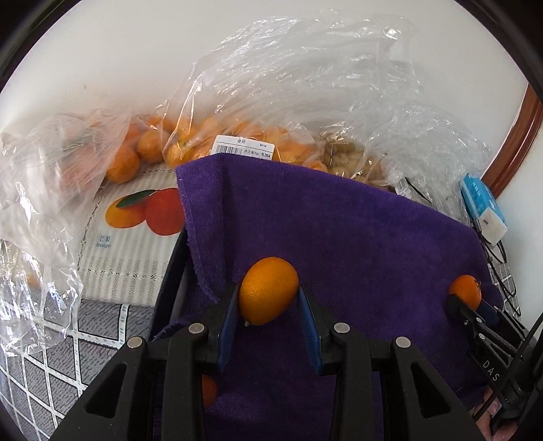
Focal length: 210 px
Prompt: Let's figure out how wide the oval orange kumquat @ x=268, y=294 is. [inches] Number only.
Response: 1.1

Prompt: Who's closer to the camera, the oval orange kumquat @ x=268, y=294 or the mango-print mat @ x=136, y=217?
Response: oval orange kumquat

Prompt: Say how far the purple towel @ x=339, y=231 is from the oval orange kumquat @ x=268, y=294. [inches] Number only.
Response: 3.8

